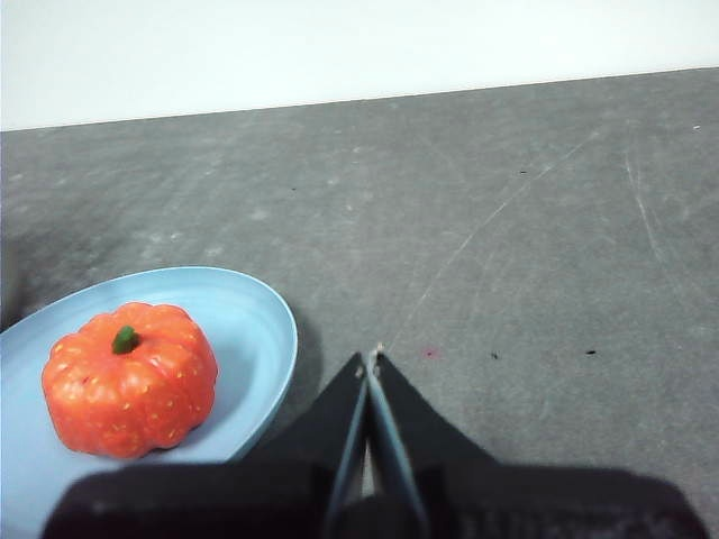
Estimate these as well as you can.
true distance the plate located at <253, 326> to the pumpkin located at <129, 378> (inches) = 4.1
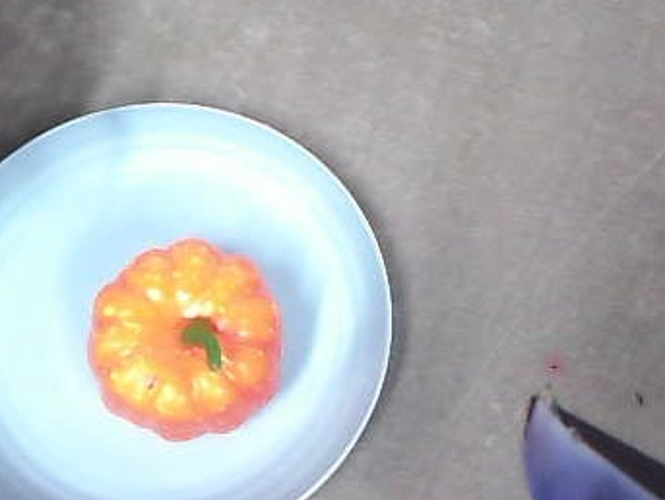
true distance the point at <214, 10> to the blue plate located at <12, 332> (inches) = 7.7
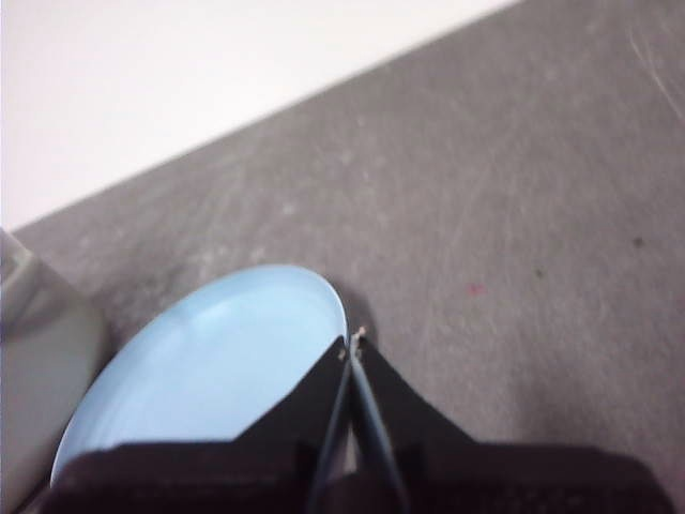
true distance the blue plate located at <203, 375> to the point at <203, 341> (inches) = 1.4
